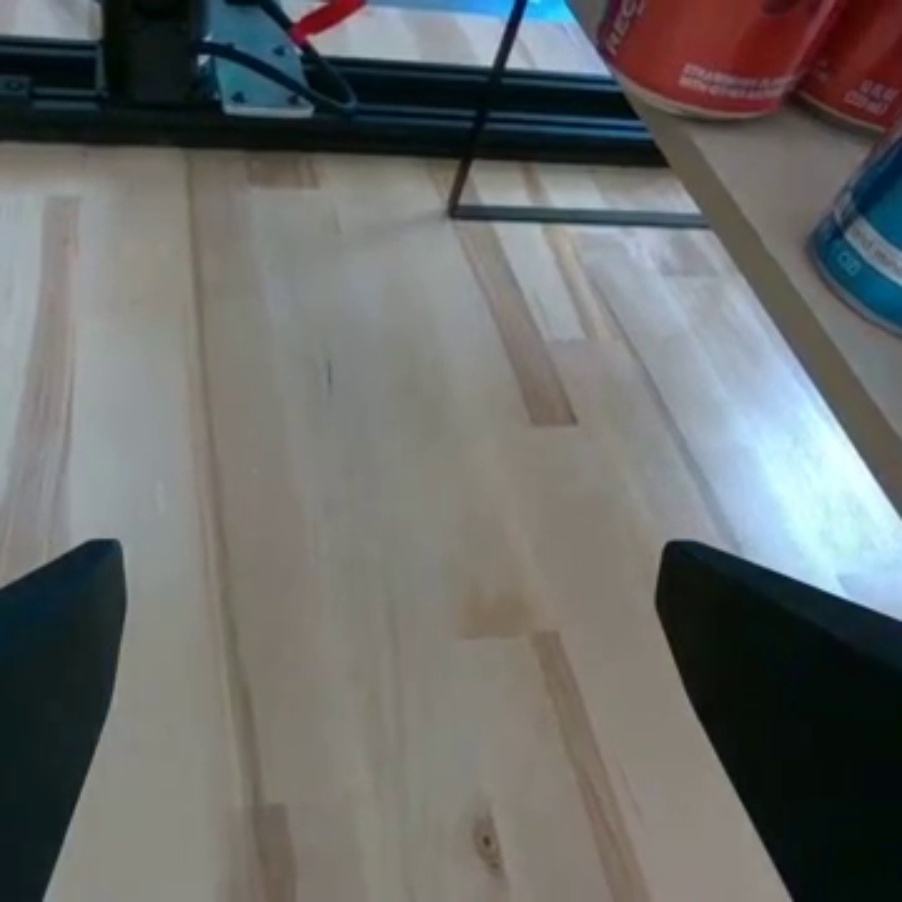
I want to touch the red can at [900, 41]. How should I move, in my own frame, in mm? Expressed in the hand's own frame, the displacement to the red can at [900, 41] is 159 millimetres to the right, 83 millimetres up and 172 millimetres forward.
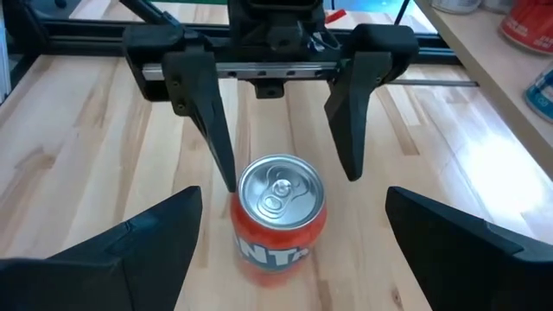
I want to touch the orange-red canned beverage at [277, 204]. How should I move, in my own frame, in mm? Expressed in the hand's own frame, the displacement to the orange-red canned beverage at [277, 204] is 9 millimetres to the left, 35 millimetres down and 54 millimetres forward.
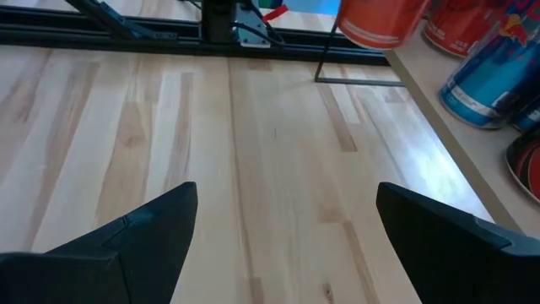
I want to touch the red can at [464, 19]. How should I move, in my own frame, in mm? Expressed in the hand's own frame, the displacement to the red can at [464, 19] is 167 millimetres to the right, 78 millimetres up and 176 millimetres forward.
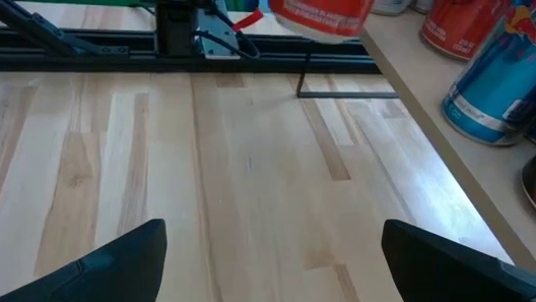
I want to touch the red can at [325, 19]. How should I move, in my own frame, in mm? Expressed in the hand's own frame, the displacement to the red can at [325, 19] is 34 millimetres to the right, 76 millimetres up and 126 millimetres forward.
